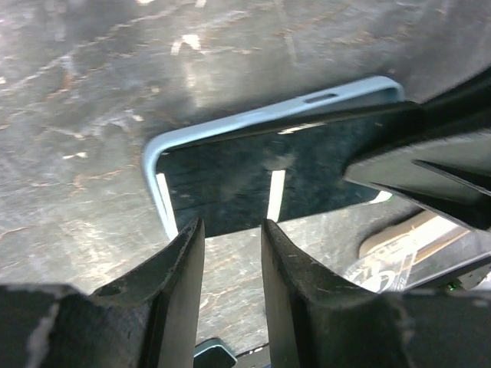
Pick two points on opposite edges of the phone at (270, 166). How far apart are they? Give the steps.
Physical size ≈ 12.1 cm
Edges: (154, 198), (369, 140)
Size in pixels = √((369 - 154)² + (198 - 140)²) = 223 px
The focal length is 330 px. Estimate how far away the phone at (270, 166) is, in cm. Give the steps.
Distance from the camera = focal length · physical size / size in pixels = 330 · 12.1 / 223 = 17.9 cm
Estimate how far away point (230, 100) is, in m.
0.166
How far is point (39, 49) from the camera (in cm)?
12.3
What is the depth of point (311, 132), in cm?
16.9
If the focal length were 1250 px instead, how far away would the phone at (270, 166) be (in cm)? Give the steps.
Distance from the camera = focal length · physical size / size in pixels = 1250 · 12.1 / 223 = 67.8 cm
